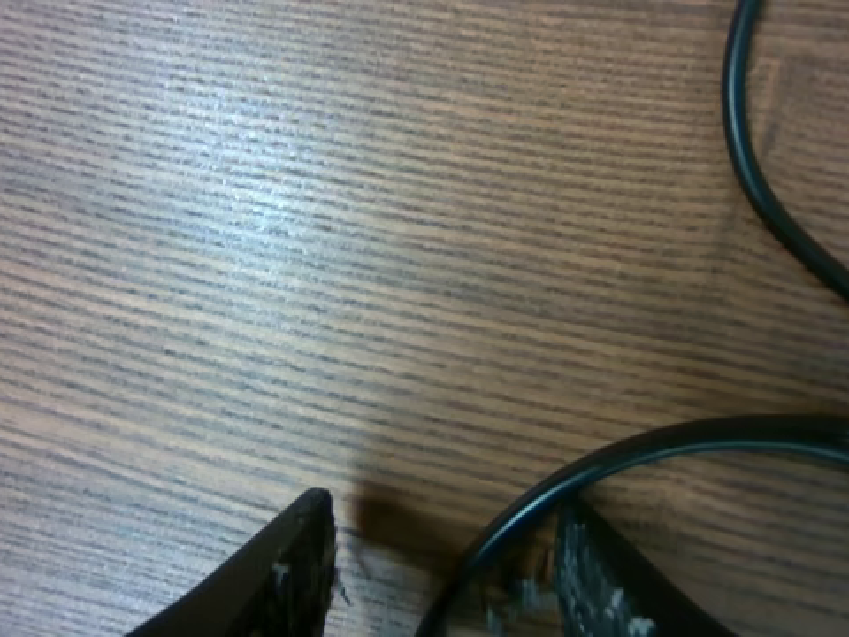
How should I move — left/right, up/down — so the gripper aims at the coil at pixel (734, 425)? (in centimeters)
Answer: 4.8 cm right, 1.5 cm up
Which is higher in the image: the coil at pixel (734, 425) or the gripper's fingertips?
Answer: the coil at pixel (734, 425)
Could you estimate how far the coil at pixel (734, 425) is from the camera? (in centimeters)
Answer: approximately 9.5 cm
